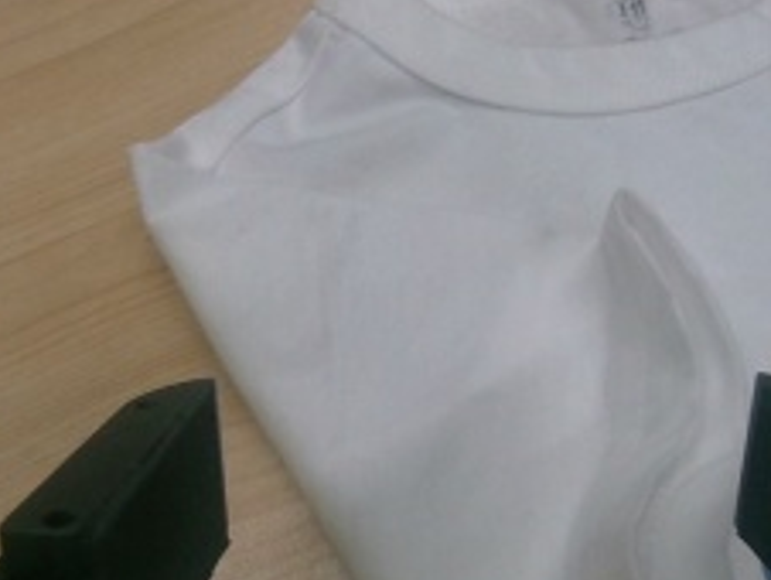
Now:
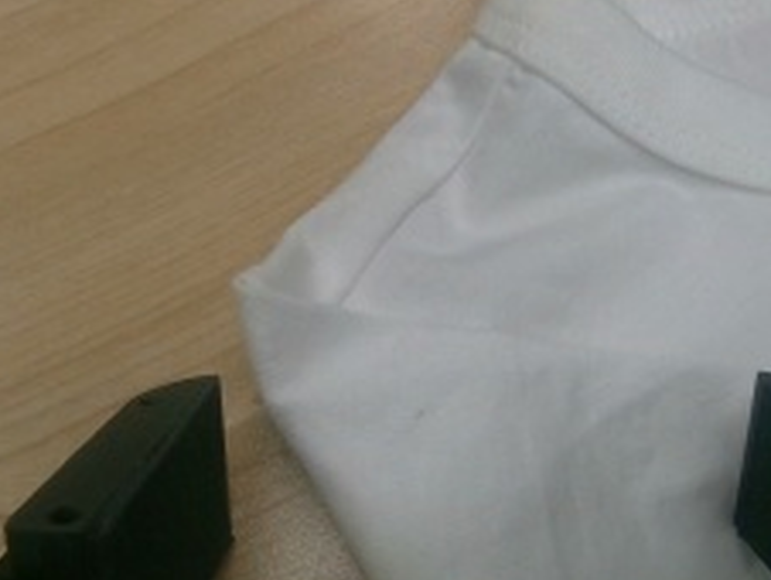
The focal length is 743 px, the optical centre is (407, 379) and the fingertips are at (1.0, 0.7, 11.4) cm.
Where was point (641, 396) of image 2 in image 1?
[398, 228]
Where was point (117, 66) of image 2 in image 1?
[70, 31]
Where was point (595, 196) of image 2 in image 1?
[386, 111]
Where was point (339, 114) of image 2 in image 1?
[223, 61]
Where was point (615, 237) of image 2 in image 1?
[397, 136]
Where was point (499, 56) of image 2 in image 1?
[326, 20]
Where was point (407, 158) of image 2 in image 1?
[263, 88]
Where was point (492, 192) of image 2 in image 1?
[317, 109]
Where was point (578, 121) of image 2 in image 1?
[377, 62]
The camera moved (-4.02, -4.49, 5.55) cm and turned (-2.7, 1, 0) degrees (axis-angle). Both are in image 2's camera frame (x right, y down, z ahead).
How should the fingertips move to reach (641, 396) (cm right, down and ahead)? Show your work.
In image 1: (398, 228)
Lens distortion: small
Corrected for the turn = (398, 228) rotated by (2.7, -1, 0) degrees = (385, 191)
Disparity in x = 385 - 641 = -256 px
Pixels from centre = 385 - 407 = -22 px
Depth = (focal length × move right - pixels from centre × move ahead) / disparity = (743 × (-4.02) - (-22) × 5.55) / (-256) = (-2986.86 - (-122.1)) / (-256) = -2864.76 / (-256) = 11.2 cm
Right of the camera = (x - centre x) × depth / focal length = (641 - 407) × 11.2 / 743 = 3.5 cm
Down from the camera = (y - centre y) × depth / focal length = (396 - 379) × 11.2 / 743 = 0.3 cm
Offset = (right, down, depth) - fingertips = (3.5, 0.3, 11.2) - (1.0, 0.7, 11.4) = (2.5, -0.4, -0.2) cm
Between the fingers? maybe
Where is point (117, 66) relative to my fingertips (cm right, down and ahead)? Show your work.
In image 1: (70, 31)
Lens distortion: small
Corrected for the turn = (70, 31) rotated by (2.7, -1, 0) degrees = (46, -16)
Disparity in y = -16 - 66 = -82 px
Pixels from centre = -16 - 379 = -395 px
Depth = (focal length × move down - pixels from centre × move ahead) / disparity = (743 × (-4.49) - (-395) × 5.55) / (-82) = (-3336.07 - (-2192.25)) / (-82) = -1143.82 / (-82) = 13.9 cm
Right of the camera = (x - centre x) × depth / focal length = (117 - 407) × 13.9 / 743 = -5.4 cm
Down from the camera = (y - centre y) × depth / focal length = (66 - 379) × 13.9 / 743 = -5.9 cm
Offset = (right, down, depth) - fingertips = (-5.4, -5.9, 13.9) - (1.0, 0.7, 11.4) = (-6.4, -6.6, 2.5) cm
Between the fingers? no
